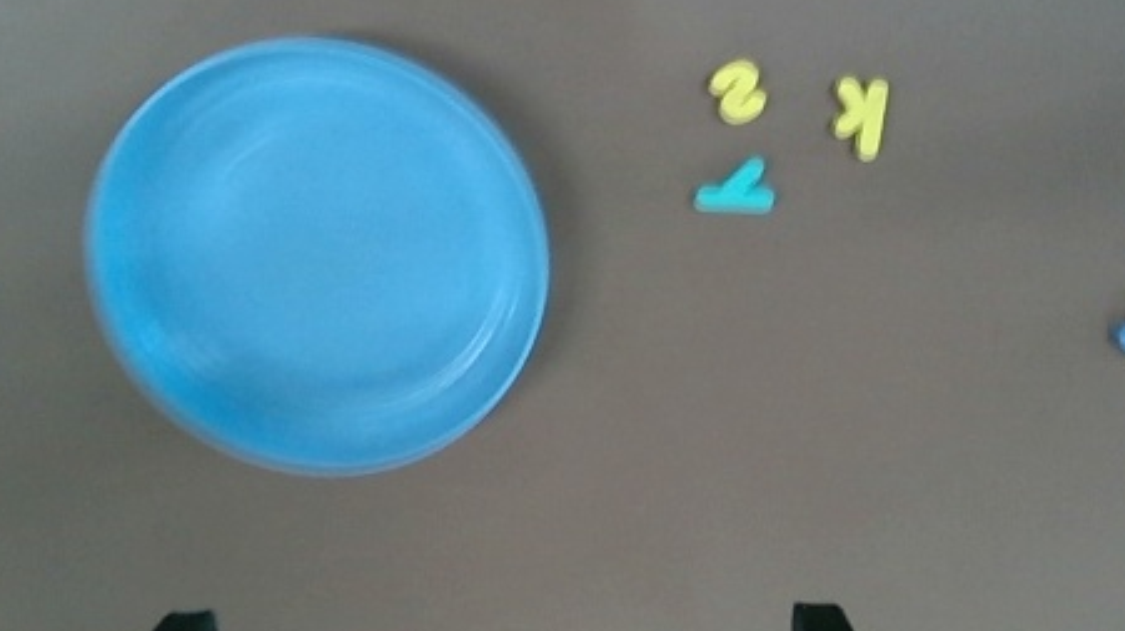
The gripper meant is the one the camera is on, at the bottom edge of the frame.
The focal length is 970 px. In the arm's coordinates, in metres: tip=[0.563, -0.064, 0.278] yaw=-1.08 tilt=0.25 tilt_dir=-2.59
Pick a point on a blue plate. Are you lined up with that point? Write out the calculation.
Blue plate: at (318, 235)
Spot straight below the gripper: (536, 200)
Error right in the picture ~ -0.099 m
Error up in the picture ~ -0.018 m
Picture right, in the arm's axes = (cos(yaw), sin(yaw)) = (cos(-1.08), sin(-1.08)) = (0.471, -0.882)
Picture up, in the arm's axes = (-sin(yaw), cos(yaw)) = (0.882, 0.471)
Move = error right * picture right + error up * picture up = -0.099 * (0.471, -0.882) + (-0.018) * (0.882, 0.471) = (-0.063, 0.079) m
New position = tip + move = (0.563, -0.064) + (-0.063, 0.079) = (0.500, 0.015) m
Length of the move = sqrt((-0.063)**2 + 0.079**2) = 0.101 m
Lined up (within 0.02 m)? 0.101 >= 0.02, so no
